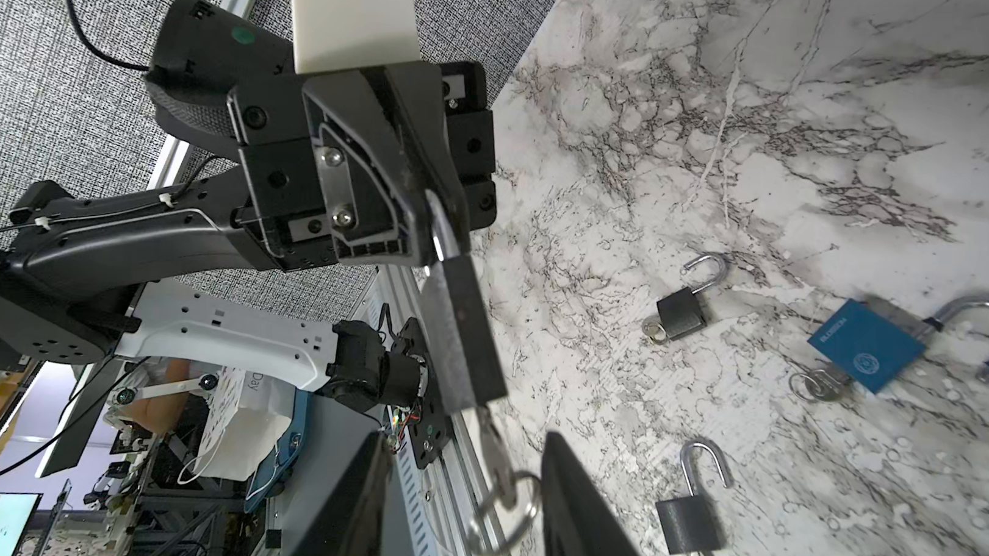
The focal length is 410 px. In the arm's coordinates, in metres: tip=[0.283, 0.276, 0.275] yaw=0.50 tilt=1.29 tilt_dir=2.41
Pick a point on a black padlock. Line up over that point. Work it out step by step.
Black padlock: pixel (466, 332)
Spot straight below the gripper: (813, 515)
Gap right in the picture ≈ 0.021 m (measured parallel to the ground, though from here the point appears left of the landing spot)
Gap up in the picture ≈ 0.016 m
Picture right, in the arm's axes = (cos(yaw), sin(yaw)) = (cos(0.50), sin(0.50)) = (0.878, 0.479)
Picture up, in the arm's axes = (-sin(yaw), cos(yaw)) = (-0.479, 0.878)
Move = gap right × picture right + gap up × picture up = 0.021 × (0.878, 0.479) + 0.016 × (-0.479, 0.878) = (0.011, 0.024) m
New position = tip + move = (0.283, 0.276) + (0.011, 0.024) = (0.294, 0.300) m
Length of the move = √(0.011² + 0.024²) = 0.026 m
Lined up before the move (within 0.02 m)? 0.026 ≥ 0.02, so no
